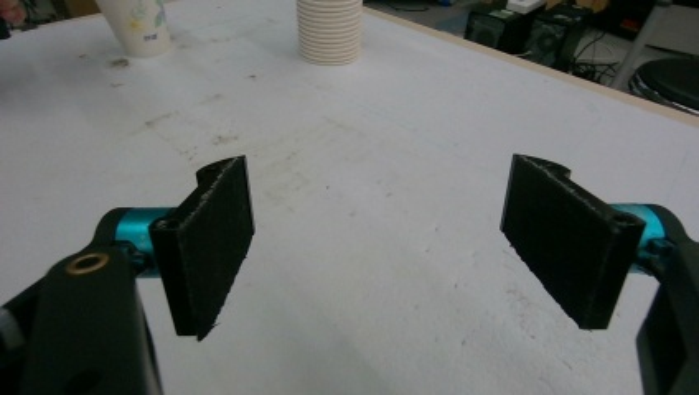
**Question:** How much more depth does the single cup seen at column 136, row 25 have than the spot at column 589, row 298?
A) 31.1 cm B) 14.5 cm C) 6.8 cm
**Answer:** A

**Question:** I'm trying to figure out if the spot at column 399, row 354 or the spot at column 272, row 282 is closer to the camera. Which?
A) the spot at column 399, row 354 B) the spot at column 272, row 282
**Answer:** A

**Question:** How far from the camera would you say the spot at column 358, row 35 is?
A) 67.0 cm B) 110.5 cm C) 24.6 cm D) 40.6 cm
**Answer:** D

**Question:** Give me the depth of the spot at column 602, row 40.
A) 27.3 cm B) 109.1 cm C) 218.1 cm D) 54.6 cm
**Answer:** C

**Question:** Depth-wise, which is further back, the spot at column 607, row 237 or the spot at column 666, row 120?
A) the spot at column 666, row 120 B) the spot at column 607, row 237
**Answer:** A

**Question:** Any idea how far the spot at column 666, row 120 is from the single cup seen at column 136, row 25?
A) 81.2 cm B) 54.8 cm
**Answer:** B

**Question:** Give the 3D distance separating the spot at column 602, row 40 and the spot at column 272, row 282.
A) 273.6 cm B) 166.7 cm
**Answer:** A

